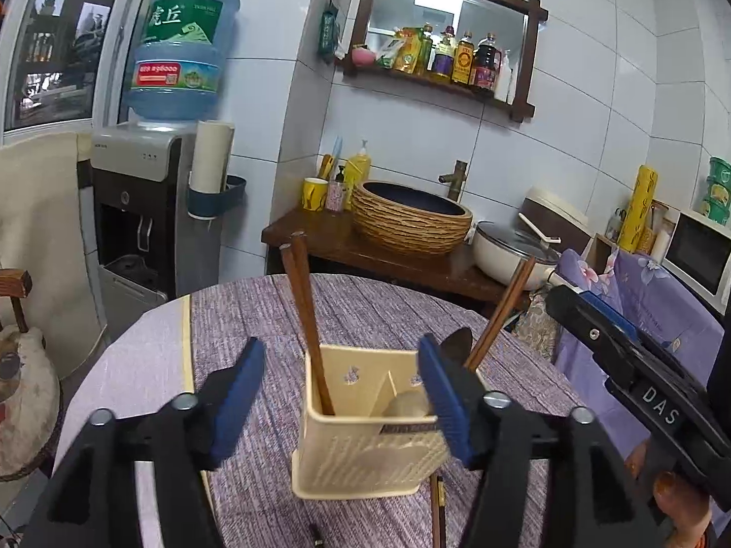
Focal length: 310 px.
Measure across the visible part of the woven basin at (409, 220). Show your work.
Actual size ≈ 34.0 cm
Opposite edges: (351, 205), (464, 236)
Apparent size = sqrt((464 - 351)^2 + (236 - 205)^2) = 117 px
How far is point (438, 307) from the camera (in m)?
0.63
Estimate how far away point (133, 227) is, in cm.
72.4
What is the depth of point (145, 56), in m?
0.52
